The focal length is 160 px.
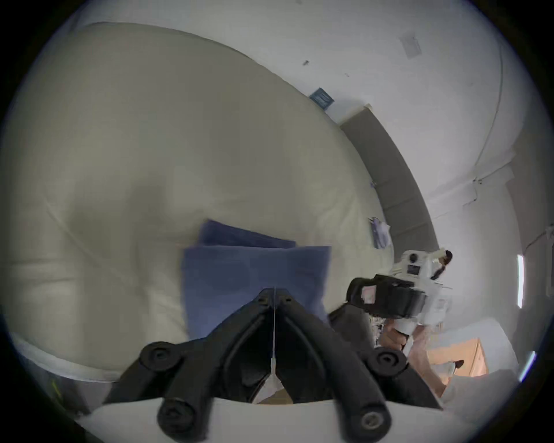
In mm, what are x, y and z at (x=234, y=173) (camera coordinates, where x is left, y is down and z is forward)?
(69, -78, 250)

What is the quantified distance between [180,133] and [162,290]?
22.1cm

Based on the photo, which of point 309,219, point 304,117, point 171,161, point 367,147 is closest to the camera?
point 171,161

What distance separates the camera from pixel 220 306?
16.0 cm

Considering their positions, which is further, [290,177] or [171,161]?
[290,177]

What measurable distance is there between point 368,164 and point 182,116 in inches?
42.25

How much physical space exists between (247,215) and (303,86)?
3.658 feet

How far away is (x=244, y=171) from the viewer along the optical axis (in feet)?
0.874

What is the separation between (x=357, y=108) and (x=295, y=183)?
48.27 inches

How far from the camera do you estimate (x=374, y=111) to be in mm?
1041

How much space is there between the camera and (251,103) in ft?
1.199

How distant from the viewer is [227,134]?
0.269 metres

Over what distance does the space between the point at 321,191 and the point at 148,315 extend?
1.456 feet

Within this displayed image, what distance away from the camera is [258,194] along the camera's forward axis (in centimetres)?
27.2

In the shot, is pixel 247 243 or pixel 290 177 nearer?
pixel 247 243

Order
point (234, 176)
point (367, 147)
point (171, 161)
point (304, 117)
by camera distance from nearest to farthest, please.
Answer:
point (171, 161)
point (234, 176)
point (304, 117)
point (367, 147)

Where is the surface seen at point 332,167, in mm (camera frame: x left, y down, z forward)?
(-207, -207, 571)

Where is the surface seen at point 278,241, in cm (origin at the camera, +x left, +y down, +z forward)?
(-0.2, 3.2, 26.5)

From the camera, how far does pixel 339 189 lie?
0.535 m

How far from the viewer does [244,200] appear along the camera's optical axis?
0.808ft

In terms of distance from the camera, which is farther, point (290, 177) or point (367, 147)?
point (367, 147)

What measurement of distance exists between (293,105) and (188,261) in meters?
0.717

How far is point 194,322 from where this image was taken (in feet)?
0.459
